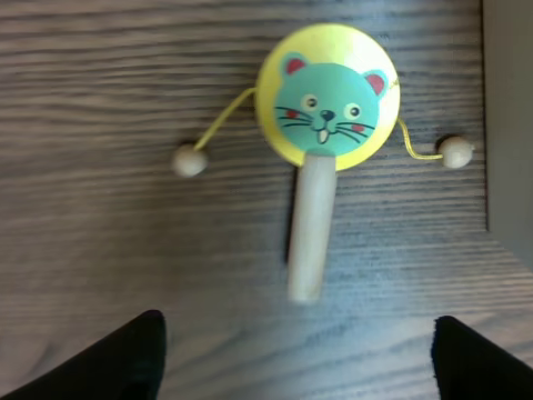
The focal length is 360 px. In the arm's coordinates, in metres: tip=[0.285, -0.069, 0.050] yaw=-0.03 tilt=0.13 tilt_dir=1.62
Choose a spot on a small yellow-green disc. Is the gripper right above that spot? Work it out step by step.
Small yellow-green disc: pixel (328, 96)
Spot straight below the gripper: (300, 251)
Gap right in the image ~ 0.009 m
Gap up in the image ~ 0.057 m
Image right, in the arm's axes = (cos(yaw), sin(yaw)) = (cos(-0.03), sin(-0.03)) = (1.000, -0.030)
Image up, in the arm's axes = (-sin(yaw), cos(yaw)) = (0.030, 1.000)
Move = gap right * image right + gap up * image up = 0.009 * (1.000, -0.030) + 0.057 * (0.030, 1.000) = (0.011, 0.057) m
New position = tip + move = (0.285, -0.069) + (0.011, 0.057) = (0.296, -0.012) m
Distance to move = sqrt(0.011**2 + 0.057**2) = 0.058 m
Lined up (within 0.02 m)? 0.058 >= 0.02, so no
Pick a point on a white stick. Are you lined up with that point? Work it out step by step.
White stick: pixel (315, 188)
Spot straight below the gripper: (300, 251)
Gap right in the image ~ 0.005 m
Gap up in the image ~ 0.025 m
Image right, in the arm's axes = (cos(yaw), sin(yaw)) = (cos(-0.03), sin(-0.03)) = (1.000, -0.030)
Image up, in the arm's axes = (-sin(yaw), cos(yaw)) = (0.030, 1.000)
Move = gap right * image right + gap up * image up = 0.005 * (1.000, -0.030) + 0.025 * (0.030, 1.000) = (0.006, 0.025) m
New position = tip + move = (0.285, -0.069) + (0.006, 0.025) = (0.291, -0.044) m
Distance to move = sqrt(0.006**2 + 0.025**2) = 0.026 m
Lined up (within 0.02 m)? 0.026 >= 0.02, so no
